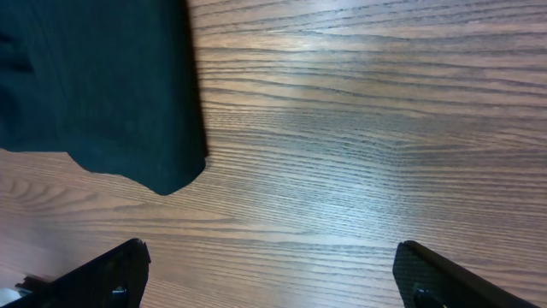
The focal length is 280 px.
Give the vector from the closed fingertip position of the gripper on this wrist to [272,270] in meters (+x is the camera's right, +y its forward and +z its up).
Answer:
(0.001, 0.188, -0.085)

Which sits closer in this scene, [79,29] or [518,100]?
[518,100]

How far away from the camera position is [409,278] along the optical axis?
0.085 m

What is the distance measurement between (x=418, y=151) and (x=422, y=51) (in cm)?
6.5

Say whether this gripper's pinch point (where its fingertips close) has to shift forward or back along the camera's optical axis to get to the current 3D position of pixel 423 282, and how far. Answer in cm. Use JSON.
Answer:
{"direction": "back", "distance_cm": 1.7}

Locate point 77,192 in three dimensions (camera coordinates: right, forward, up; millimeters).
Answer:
(-235, 333, -48)

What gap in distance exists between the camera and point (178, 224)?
29.9cm

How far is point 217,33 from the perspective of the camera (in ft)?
0.655

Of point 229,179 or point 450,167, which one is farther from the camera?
point 229,179

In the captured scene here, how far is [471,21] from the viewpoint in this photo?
152 millimetres

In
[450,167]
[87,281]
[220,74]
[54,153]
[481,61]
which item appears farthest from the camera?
[54,153]

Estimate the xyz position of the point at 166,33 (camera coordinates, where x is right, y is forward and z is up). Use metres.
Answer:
(-0.077, 0.203, 0.088)

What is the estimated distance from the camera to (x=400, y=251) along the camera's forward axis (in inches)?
3.61

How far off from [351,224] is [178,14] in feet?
0.693

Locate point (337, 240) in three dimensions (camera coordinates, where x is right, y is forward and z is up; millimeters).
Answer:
(58, 242, -77)

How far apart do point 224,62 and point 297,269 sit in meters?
0.201

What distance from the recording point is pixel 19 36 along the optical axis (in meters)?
0.253

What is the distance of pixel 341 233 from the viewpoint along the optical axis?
9.33 inches

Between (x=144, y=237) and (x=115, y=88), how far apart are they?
0.596 ft

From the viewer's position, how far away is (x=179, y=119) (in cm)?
22.8

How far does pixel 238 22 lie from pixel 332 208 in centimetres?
15.9

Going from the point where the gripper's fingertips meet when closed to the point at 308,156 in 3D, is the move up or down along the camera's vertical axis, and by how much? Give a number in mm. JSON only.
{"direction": "up", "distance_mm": 32}

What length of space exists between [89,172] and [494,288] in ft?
1.157

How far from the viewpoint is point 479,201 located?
190 millimetres

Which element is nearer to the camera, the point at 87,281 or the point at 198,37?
the point at 87,281

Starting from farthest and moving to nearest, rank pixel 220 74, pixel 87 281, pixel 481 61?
pixel 220 74
pixel 481 61
pixel 87 281

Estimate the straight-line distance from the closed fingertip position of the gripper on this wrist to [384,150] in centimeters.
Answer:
13.5
